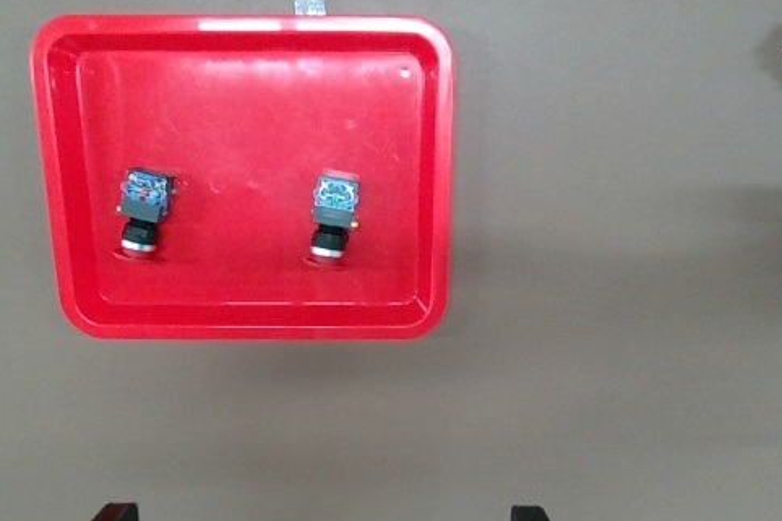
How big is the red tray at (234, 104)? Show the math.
Actual size ≈ 32.9 cm
Edge pixels: (46, 176), (450, 176)
Size in the image = 450 - 46 = 404 px
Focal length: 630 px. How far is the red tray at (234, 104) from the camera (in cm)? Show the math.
Depth = focal length × actual size / size in the image = 630 × 32.9 / 404 = 51.3 cm
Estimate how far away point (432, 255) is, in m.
0.532
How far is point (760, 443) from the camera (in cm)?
61.1
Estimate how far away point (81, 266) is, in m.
0.543
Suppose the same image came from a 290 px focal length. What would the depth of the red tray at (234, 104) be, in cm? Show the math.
Depth = focal length × actual size / size in the image = 290 × 32.9 / 404 = 23.6 cm
